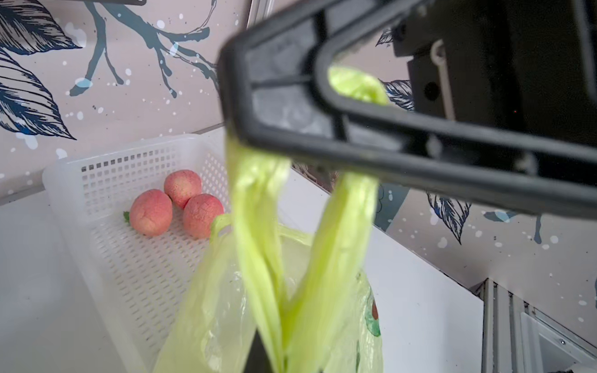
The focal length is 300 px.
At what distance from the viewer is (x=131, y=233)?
481 millimetres

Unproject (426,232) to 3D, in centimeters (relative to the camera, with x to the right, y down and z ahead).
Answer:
(29.4, 9.4, 75.3)

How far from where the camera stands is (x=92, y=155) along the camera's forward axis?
43.7 centimetres

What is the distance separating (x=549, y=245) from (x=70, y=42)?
0.935m

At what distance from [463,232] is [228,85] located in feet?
2.530

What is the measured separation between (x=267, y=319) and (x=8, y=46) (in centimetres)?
56.4

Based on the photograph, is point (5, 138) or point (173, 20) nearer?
point (5, 138)

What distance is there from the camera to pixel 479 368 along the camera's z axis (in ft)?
1.771

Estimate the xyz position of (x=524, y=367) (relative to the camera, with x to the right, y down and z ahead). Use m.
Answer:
(0.369, 0.273, 0.569)

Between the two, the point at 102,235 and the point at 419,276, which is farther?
the point at 419,276

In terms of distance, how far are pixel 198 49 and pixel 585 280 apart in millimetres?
909

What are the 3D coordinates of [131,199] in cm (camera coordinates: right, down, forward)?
(-28.9, 1.9, 50.9)

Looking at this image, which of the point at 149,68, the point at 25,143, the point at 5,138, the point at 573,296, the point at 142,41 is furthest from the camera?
the point at 573,296

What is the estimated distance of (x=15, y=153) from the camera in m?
0.466

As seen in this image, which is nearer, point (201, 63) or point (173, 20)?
point (173, 20)

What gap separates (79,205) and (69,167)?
0.061 metres

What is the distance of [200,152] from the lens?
1.850 ft

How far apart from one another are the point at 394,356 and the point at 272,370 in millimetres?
490

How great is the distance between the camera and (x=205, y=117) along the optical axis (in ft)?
2.709

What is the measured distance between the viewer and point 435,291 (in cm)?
63.2

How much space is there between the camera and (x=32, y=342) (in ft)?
1.135

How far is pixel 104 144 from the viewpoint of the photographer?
1.965 feet

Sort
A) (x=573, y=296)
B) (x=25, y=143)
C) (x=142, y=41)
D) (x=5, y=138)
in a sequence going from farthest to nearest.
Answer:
(x=573, y=296), (x=142, y=41), (x=25, y=143), (x=5, y=138)
